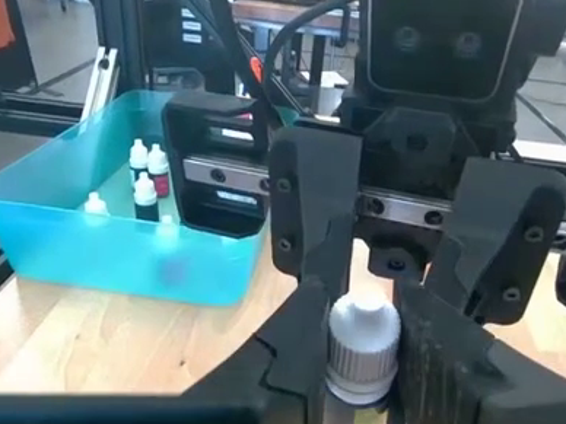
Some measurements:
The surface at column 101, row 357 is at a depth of twenty-nine centimetres.
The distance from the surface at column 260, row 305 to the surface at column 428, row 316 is twenty-six centimetres.
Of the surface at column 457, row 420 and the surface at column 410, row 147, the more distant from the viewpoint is the surface at column 410, row 147.
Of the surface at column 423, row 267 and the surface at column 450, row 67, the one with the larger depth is the surface at column 423, row 267.
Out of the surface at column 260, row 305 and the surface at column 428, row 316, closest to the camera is the surface at column 428, row 316.
